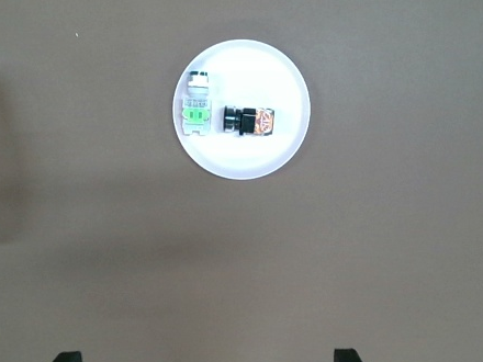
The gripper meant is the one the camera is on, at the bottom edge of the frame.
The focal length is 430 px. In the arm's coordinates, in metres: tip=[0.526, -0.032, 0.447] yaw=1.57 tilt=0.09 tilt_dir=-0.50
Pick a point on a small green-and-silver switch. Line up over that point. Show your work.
Small green-and-silver switch: pixel (197, 108)
Going straight down, the gripper lands at: (239, 183)
Offset right in the picture: about -0.054 m
Offset up in the picture: about 0.106 m
Picture right, in the arm's axes = (cos(yaw), sin(yaw)) = (cos(1.57), sin(1.57)) = (0.001, 1.000)
Picture up, in the arm's axes = (-sin(yaw), cos(yaw)) = (-1.000, 0.001)
Move = offset right * picture right + offset up * picture up = -0.054 * (0.001, 1.000) + 0.106 * (-1.000, 0.001) = (-0.106, -0.054) m
Goal = tip + move = (0.526, -0.032) + (-0.106, -0.054) = (0.420, -0.086) m
Length of the move = sqrt((-0.106)^2 + (-0.054)^2) = 0.119 m
Lined up before moving (within 0.02 m)? 0.119 >= 0.02, so no
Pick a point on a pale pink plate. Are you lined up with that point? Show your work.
Pale pink plate: pixel (250, 163)
Going straight down, the gripper lands at: (239, 183)
Offset right in the picture: about 0.017 m
Offset up in the picture: about 0.029 m
Picture right, in the arm's axes = (cos(yaw), sin(yaw)) = (cos(1.57), sin(1.57)) = (0.001, 1.000)
Picture up, in the arm's axes = (-sin(yaw), cos(yaw)) = (-1.000, 0.001)
Move = offset right * picture right + offset up * picture up = 0.017 * (0.001, 1.000) + 0.029 * (-1.000, 0.001) = (-0.029, 0.017) m
Goal = tip + move = (0.526, -0.032) + (-0.029, 0.017) = (0.497, -0.015) m
Length of the move = sqrt((-0.029)^2 + 0.017^2) = 0.034 m
Lined up (within 0.02 m)? 0.034 >= 0.02, so no
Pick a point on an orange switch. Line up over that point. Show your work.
Orange switch: pixel (248, 122)
Going straight down, the gripper lands at: (239, 183)
Offset right in the picture: about 0.014 m
Offset up in the picture: about 0.087 m
Picture right, in the arm's axes = (cos(yaw), sin(yaw)) = (cos(1.57), sin(1.57)) = (0.001, 1.000)
Picture up, in the arm's axes = (-sin(yaw), cos(yaw)) = (-1.000, 0.001)
Move = offset right * picture right + offset up * picture up = 0.014 * (0.001, 1.000) + 0.087 * (-1.000, 0.001) = (-0.087, 0.014) m
Goal = tip + move = (0.526, -0.032) + (-0.087, 0.014) = (0.439, -0.018) m
Length of the move = sqrt((-0.087)^2 + 0.014^2) = 0.088 m
Lined up before moving (within 0.02 m)? 0.088 >= 0.02, so no
